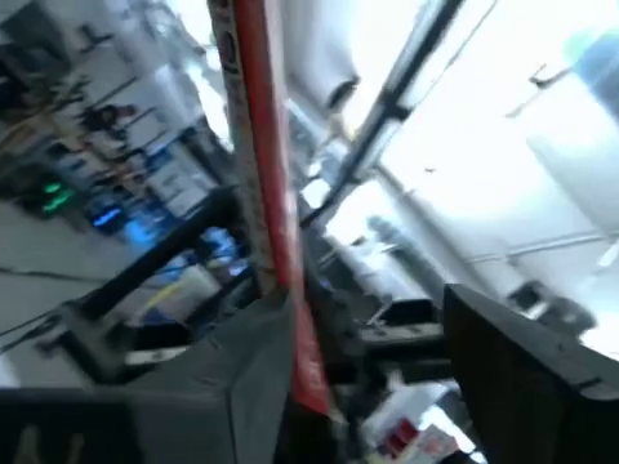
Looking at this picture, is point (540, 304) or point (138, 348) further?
point (540, 304)

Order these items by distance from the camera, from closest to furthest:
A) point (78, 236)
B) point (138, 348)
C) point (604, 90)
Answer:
point (138, 348) < point (604, 90) < point (78, 236)

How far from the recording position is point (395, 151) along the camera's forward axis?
338.0cm

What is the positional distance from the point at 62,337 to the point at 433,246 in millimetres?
3328

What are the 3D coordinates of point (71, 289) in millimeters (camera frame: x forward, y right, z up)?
(3737, -2068, -502)

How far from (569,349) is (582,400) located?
1.6 cm

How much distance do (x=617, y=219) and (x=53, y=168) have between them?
15.176 feet

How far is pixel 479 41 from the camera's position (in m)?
2.033

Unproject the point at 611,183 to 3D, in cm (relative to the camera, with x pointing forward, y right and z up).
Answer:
(209.6, 159.5, 25.5)

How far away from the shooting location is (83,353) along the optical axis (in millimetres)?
820

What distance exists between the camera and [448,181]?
3.170m

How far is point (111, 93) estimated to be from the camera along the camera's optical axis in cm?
442.0

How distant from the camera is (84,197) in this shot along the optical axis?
4.341 m

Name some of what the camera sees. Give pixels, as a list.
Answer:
- red bag [255,154]

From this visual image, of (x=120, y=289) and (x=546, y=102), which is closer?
(x=120, y=289)

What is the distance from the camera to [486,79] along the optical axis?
2.170 metres

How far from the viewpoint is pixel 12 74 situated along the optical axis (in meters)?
3.745

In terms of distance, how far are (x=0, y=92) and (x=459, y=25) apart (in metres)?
3.767
